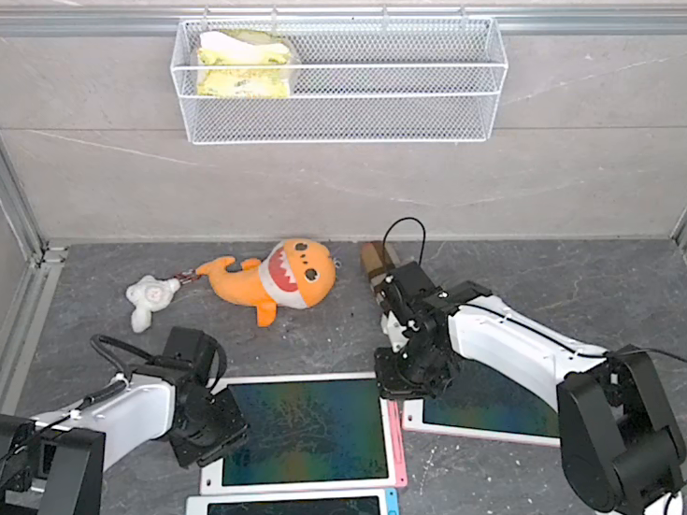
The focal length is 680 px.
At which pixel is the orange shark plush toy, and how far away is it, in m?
(293, 273), 1.071 m
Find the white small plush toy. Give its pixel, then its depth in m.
(148, 296), 1.100 m
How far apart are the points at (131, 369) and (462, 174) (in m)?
0.679
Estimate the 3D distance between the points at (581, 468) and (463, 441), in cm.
37.6
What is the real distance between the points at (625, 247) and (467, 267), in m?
0.295
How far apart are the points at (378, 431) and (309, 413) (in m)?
0.103
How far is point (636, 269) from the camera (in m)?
1.198
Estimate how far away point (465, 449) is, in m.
0.971
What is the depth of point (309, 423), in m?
0.994
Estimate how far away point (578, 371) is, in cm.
61.0
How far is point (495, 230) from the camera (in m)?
1.248
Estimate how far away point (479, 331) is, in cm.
71.5
